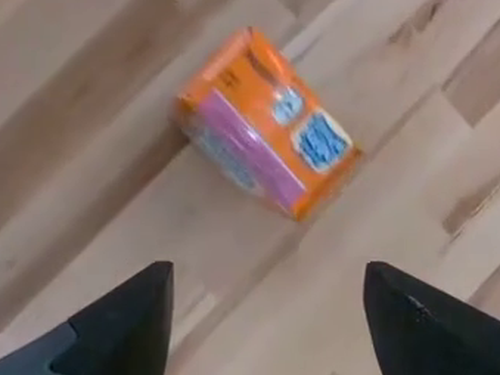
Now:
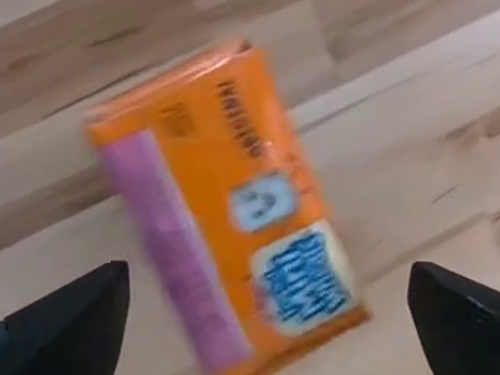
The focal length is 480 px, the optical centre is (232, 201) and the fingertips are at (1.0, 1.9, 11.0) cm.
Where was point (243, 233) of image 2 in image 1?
[281, 127]
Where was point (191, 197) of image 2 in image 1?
[248, 116]
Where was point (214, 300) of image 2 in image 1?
[277, 167]
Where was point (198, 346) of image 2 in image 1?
[276, 195]
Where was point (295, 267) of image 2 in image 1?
[314, 136]
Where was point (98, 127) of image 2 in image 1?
[188, 98]
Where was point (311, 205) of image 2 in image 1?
[312, 102]
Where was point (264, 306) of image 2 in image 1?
[304, 160]
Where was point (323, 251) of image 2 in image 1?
[325, 123]
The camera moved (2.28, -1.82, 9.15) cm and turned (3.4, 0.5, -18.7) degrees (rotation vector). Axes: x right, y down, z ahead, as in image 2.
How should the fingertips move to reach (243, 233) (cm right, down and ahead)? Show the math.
Same point in image 1: (281, 127)
Lens distortion: small
Without the rotation = (281, 127) rotated by (-3.4, -0.5, 18.7) degrees = (293, 174)
Shift in y = 174 - 233 = -59 px
Pixels from centre = 174 - 201 = -27 px
Depth = (focal length * move down - pixels from centre * move ahead) / shift = (480 * (-1.82) - (-27) * 9.15) / (-59) = (-873.6 - (-247.05)) / (-59) = -626.55 / (-59) = 10.6 cm
Right of the camera = (x - centre x) * depth / focal length = (243 - 232) * 10.6 / 480 = 0.2 cm
Down from the camera = (y - centre y) * depth / focal length = (233 - 201) * 10.6 / 480 = 0.7 cm
Offset = (right, down, depth) - fingertips = (0.2, 0.7, 10.6) - (1.0, 1.9, 11.0) = (-0.8, -1.2, -0.4) cm
Between the fingers? maybe
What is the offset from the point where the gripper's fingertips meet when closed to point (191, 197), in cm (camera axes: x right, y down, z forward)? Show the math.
Same point in image 1: (248, 116)
Lens distortion: small
Without the rotation = (248, 116) rotated by (-3.4, -0.5, 18.7) degrees = (265, 153)
Shift in x = 265 - 191 = 74 px
Pixels from centre = 265 - 232 = 33 px
Depth = (focal length * move right - pixels from centre * move ahead) / shift = (480 * 2.28 - 33 * 9.15) / 74 = (1094.4 - 301.95) / 74 = 792.45 / 74 = 10.7 cm
Right of the camera = (x - centre x) * depth / focal length = (191 - 232) * 10.7 / 480 = -0.9 cm
Down from the camera = (y - centre y) * depth / focal length = (197 - 201) * 10.7 / 480 = -0.1 cm
Offset = (right, down, depth) - fingertips = (-0.9, -0.1, 10.7) - (1.0, 1.9, 11.0) = (-1.9, -2.0, -0.3) cm
Between the fingers? no
